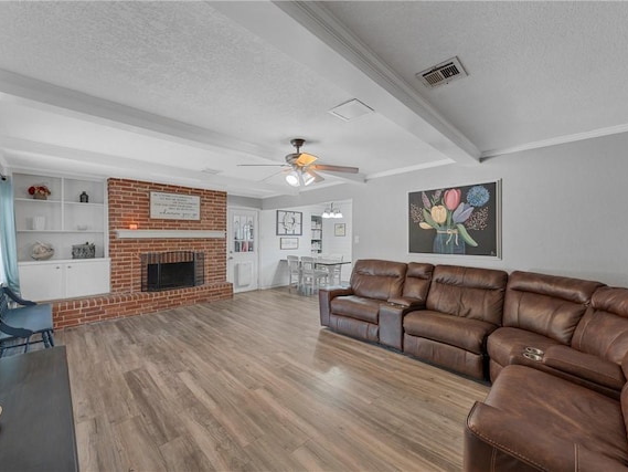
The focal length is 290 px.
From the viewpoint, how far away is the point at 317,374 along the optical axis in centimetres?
278

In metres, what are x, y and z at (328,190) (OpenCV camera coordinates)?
(0.27, -0.85, 5.44)

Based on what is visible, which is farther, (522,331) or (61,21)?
(522,331)

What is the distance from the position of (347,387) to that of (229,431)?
1051 millimetres

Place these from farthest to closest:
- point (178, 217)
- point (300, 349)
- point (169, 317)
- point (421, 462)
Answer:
point (178, 217), point (169, 317), point (300, 349), point (421, 462)

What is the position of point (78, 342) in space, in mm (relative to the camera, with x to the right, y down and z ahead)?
(-2887, 1302, 3555)

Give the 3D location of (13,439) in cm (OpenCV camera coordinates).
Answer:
(-89, 60, 86)

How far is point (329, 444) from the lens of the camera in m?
1.85

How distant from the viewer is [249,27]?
1.20 m

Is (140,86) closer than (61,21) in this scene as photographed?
No

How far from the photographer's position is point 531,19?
1.32 m

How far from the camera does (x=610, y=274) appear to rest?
2.68m

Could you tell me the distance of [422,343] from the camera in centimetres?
304

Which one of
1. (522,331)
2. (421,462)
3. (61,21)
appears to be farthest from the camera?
(522,331)

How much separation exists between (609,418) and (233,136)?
11.0ft

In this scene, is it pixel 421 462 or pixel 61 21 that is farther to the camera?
pixel 421 462

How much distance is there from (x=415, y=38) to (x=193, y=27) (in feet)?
3.58

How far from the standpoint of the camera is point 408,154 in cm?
359

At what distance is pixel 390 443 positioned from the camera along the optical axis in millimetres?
1863

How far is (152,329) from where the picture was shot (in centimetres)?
406

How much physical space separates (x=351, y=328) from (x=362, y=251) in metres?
1.53

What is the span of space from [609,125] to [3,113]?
5.20 m

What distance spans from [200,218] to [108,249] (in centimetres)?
161
